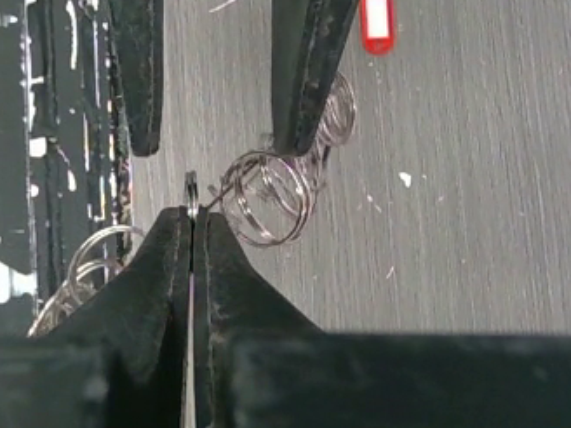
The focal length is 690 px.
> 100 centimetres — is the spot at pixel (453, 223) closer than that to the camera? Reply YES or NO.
YES.
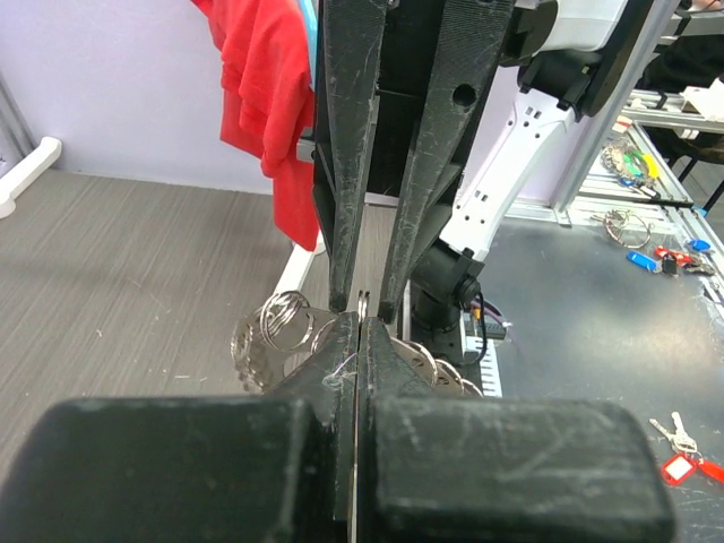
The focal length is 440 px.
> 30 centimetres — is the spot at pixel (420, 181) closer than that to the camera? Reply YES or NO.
YES.
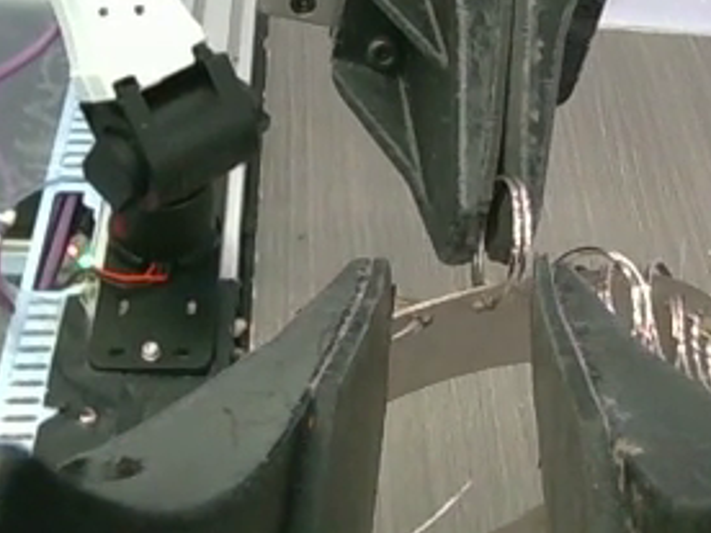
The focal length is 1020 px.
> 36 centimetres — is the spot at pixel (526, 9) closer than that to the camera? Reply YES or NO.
YES.
